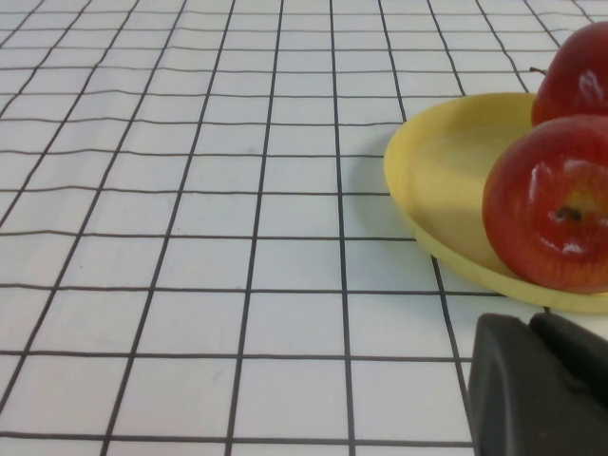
Can you tell how far the spot at [372, 92] is from the camera?
Answer: About 43.9 centimeters
Can you tell how far the spot at [576, 353] is from the camera?
Answer: About 9.3 centimeters
Can you tell how far the spot at [261, 379] is from the camera?
Answer: About 25.1 centimeters
Can you tell how far the spot at [130, 230] is from the camera?
Answer: About 32.8 centimeters
Can you tell how far the spot at [51, 266] is from the camera?
Answer: About 30.7 centimeters
Can you tell how far the spot at [68, 326] is from the camera?
Answer: About 27.7 centimeters
